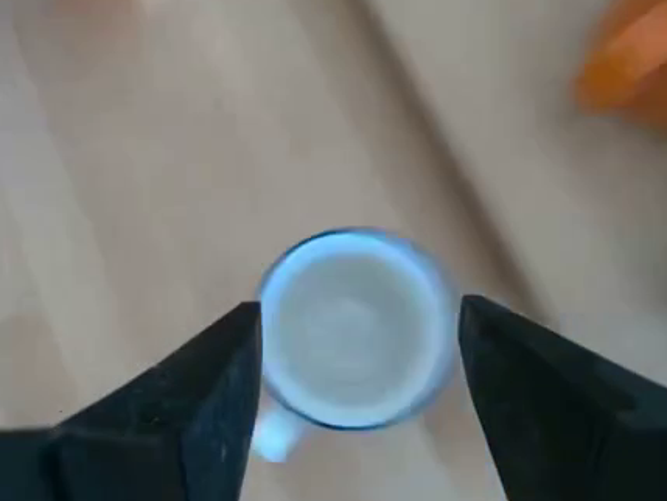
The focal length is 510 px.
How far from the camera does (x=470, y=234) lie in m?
0.328

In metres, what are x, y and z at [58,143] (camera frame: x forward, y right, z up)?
(0.340, -0.191, 0.074)

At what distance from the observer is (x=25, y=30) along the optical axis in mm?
356

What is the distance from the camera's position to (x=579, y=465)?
6.8 cm

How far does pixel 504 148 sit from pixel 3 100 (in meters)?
0.341

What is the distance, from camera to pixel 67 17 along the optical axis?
358mm

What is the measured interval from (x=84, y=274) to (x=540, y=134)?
295 mm

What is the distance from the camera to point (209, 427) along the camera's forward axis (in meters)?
0.068

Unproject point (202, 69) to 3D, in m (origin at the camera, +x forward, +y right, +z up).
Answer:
(0.350, -0.092, 0.128)

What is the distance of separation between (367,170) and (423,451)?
179 millimetres

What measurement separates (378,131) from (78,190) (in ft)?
0.679

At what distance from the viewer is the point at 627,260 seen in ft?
0.922

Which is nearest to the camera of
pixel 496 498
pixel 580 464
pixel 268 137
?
pixel 580 464

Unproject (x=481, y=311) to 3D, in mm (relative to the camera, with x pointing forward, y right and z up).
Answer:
(102, 29, -12)

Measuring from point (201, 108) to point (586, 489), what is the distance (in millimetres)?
331

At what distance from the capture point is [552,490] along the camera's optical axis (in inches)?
2.92

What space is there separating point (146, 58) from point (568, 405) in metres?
0.362

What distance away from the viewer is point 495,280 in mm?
323

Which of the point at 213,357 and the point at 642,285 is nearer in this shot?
the point at 213,357

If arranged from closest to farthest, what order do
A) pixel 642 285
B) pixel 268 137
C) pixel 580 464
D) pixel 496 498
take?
1. pixel 580 464
2. pixel 642 285
3. pixel 496 498
4. pixel 268 137

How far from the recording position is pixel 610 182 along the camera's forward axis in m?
0.289

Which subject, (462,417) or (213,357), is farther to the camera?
(462,417)

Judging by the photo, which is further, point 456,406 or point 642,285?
point 456,406
